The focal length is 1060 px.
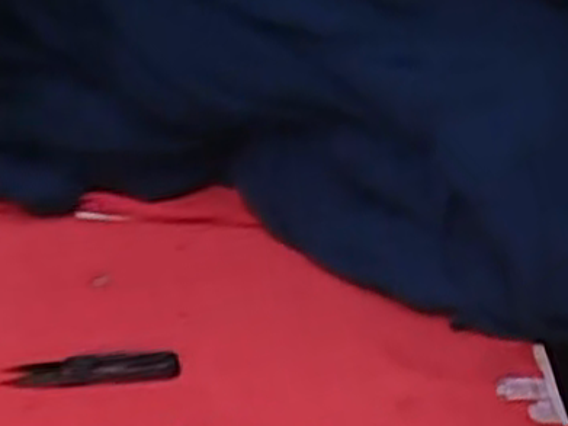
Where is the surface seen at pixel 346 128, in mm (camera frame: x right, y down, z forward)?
(43, -58, 725)

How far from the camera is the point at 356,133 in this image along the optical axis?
723 millimetres

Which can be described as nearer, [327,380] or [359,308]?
[327,380]

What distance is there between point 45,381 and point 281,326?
0.140m

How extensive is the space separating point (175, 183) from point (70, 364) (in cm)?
19.3

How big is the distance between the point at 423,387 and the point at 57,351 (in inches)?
8.52

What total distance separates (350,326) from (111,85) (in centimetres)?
28.5

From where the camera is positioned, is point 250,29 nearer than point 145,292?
No

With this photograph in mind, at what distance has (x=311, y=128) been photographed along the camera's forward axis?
72.9 centimetres

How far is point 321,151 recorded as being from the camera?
725mm

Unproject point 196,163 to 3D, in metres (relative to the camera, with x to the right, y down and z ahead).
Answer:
(-0.063, -0.036, 0.779)

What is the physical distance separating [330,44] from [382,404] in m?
0.271

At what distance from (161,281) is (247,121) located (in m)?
0.132

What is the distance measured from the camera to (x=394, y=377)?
61.3 centimetres

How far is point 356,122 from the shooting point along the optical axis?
28.55 inches

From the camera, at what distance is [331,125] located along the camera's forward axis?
0.727m

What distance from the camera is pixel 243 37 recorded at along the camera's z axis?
0.778 m

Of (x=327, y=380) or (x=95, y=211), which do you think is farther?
(x=95, y=211)

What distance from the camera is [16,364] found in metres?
0.640

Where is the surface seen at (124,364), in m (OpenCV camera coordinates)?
(-0.093, 0.088, 0.635)

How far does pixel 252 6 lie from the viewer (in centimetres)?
78.2

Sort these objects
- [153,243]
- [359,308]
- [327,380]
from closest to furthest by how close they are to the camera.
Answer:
1. [327,380]
2. [359,308]
3. [153,243]

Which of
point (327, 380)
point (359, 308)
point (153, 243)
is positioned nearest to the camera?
point (327, 380)
